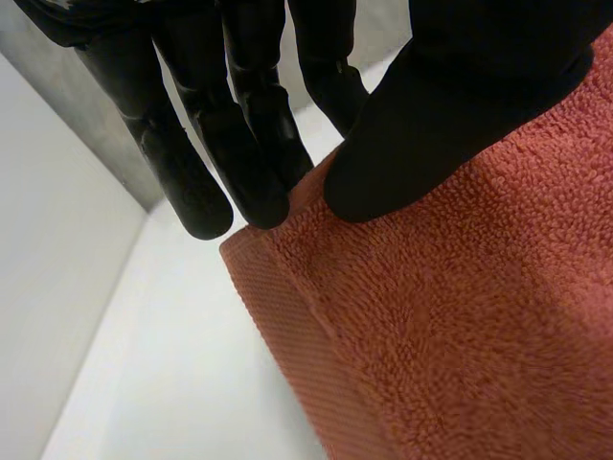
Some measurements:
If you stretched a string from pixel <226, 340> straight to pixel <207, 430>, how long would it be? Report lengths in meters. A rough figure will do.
Close to 0.07 m.

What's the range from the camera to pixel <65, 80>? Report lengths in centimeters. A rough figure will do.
Roughly 57 cm from the viewpoint.

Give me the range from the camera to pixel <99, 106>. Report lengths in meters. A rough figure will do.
Pixel <99, 106> sits about 0.59 m away.

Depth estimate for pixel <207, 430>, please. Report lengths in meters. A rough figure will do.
Roughly 0.23 m from the viewpoint.

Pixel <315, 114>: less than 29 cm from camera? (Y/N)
N

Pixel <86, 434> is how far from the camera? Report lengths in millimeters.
Somewhere near 284 mm.

